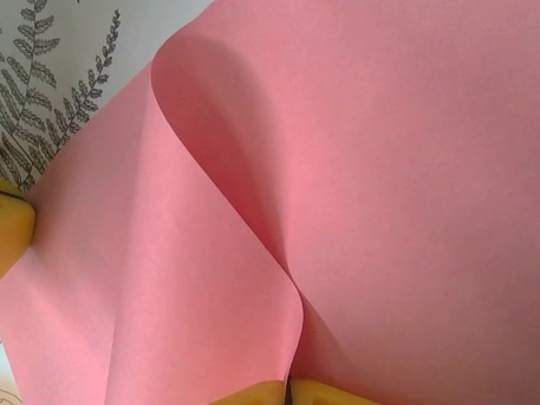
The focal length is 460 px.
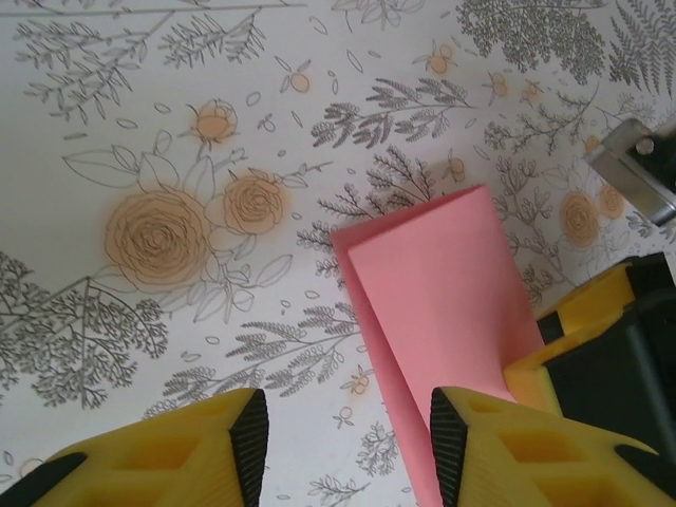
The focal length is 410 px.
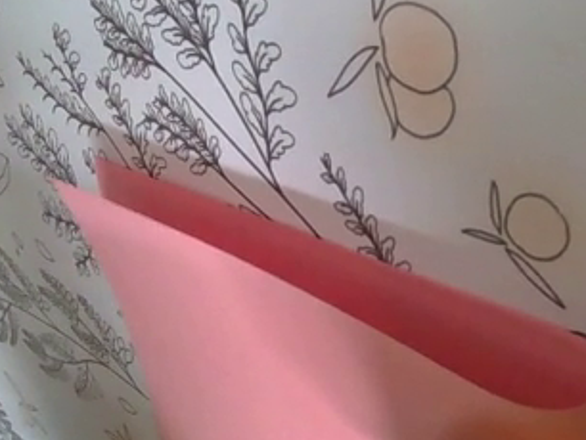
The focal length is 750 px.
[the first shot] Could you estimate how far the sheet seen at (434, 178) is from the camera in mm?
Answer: It's 78 millimeters away.
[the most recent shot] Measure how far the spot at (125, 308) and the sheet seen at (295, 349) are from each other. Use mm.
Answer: Estimated: 49 millimeters.
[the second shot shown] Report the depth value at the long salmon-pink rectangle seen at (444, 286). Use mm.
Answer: 197 millimeters, roughly.
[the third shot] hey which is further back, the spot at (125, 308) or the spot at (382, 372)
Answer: The farther one is the spot at (125, 308).
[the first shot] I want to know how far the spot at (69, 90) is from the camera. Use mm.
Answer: The spot at (69, 90) sits about 121 millimeters away.
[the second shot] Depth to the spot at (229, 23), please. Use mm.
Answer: About 186 millimeters from the camera.
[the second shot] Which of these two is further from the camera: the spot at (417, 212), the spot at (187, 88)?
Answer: The spot at (417, 212) sits farther back.
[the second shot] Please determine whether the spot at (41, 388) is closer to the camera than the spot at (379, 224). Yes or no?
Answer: Yes
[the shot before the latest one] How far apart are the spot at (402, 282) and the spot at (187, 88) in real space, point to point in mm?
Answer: Roughly 128 millimeters.
